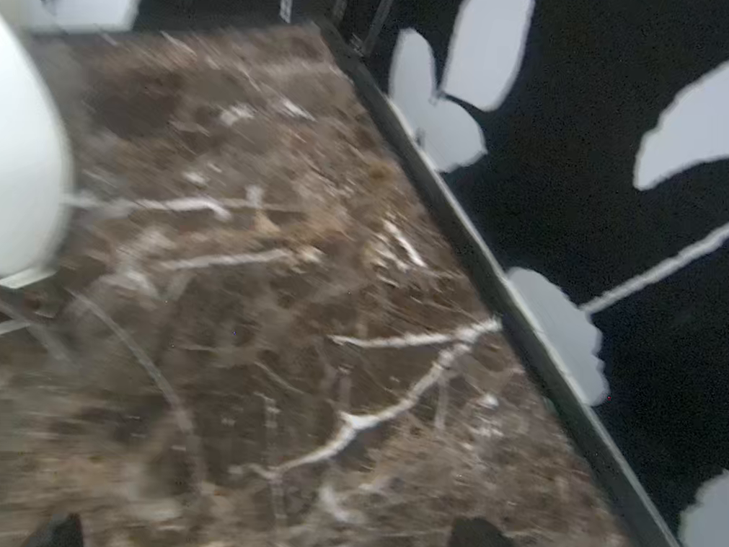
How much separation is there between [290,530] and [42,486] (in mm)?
119

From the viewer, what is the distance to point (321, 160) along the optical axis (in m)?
0.367

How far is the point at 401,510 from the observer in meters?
0.263

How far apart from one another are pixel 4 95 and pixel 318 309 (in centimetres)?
21.1

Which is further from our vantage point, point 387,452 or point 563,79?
point 563,79

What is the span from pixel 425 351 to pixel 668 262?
16.1 centimetres

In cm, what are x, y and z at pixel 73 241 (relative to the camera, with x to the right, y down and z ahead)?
(-17.2, -1.8, 25.8)

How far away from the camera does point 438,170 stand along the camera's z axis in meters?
0.492

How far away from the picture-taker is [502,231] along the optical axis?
17.61 inches

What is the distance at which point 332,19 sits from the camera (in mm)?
507

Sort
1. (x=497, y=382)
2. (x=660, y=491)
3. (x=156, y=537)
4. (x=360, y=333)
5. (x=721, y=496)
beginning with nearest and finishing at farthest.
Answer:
(x=156, y=537) < (x=360, y=333) < (x=497, y=382) < (x=721, y=496) < (x=660, y=491)

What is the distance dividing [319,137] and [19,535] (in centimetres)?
30.3

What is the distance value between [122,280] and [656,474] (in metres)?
0.375

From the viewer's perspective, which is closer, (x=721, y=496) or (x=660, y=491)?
(x=721, y=496)

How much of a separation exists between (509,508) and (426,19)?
380 mm

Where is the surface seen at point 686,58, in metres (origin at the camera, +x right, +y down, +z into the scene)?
(0.176, -0.115, 0.319)

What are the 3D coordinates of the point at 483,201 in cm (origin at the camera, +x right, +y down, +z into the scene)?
(9.8, -5.9, 45.9)

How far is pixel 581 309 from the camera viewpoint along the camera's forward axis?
404 mm

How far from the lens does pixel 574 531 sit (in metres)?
0.297

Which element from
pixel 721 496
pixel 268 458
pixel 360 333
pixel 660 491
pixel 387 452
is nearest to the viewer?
pixel 268 458

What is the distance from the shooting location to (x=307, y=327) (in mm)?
293

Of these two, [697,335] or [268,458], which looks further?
[697,335]

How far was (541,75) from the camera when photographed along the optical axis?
390 mm
